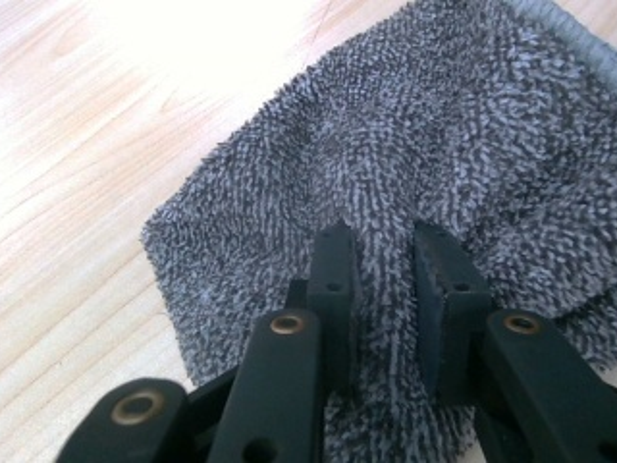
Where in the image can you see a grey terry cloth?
(473, 164)

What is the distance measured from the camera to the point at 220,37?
19.5cm

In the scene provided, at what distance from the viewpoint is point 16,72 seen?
0.207 m

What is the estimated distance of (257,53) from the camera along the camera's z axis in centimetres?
18.9

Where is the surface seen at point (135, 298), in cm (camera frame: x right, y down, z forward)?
(-6.2, 2.4, 15.5)

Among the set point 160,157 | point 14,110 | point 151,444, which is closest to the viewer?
point 151,444

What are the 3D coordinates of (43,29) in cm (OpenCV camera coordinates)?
(-12.9, -9.9, 21.5)

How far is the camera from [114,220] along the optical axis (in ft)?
0.554

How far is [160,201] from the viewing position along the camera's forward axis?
6.63 inches

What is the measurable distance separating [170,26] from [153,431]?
0.198m

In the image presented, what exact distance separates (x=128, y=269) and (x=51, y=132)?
0.259 ft

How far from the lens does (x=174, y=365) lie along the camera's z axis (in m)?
0.144

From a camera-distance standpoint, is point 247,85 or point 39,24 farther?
point 39,24

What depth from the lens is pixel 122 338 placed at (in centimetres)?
15.1

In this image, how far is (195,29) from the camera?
0.655ft

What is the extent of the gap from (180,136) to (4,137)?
0.265 ft

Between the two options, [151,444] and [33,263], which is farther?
[33,263]

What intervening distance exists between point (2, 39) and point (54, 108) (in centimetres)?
5.8
